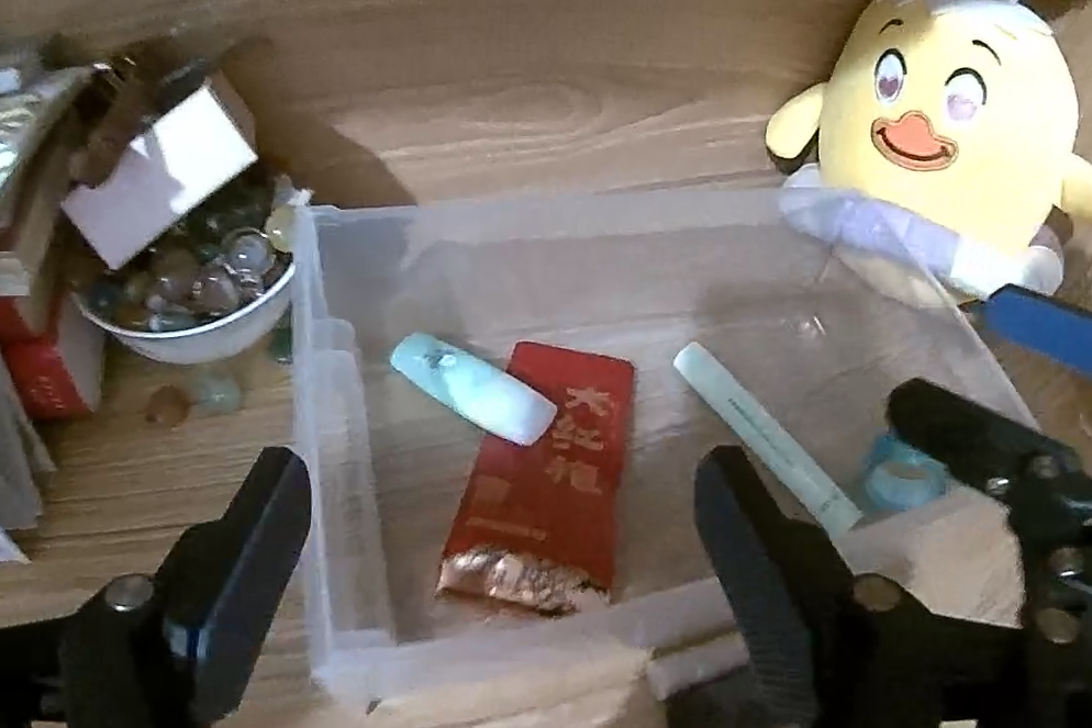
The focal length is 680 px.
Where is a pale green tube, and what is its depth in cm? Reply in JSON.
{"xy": [767, 443], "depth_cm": 25.9}
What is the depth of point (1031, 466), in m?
0.110
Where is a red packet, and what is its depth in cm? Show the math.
Position in the image: (555, 476)
Edges: (472, 468), (618, 495)
Apparent span = √((618 - 472)² + (495 - 468)²) = 148 px
True span ≈ 5.4 cm
Depth = focal length · true span / apparent span = 680 · 5.4 / 148 = 24.8 cm
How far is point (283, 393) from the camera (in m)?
0.275
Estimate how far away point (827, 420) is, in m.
0.285
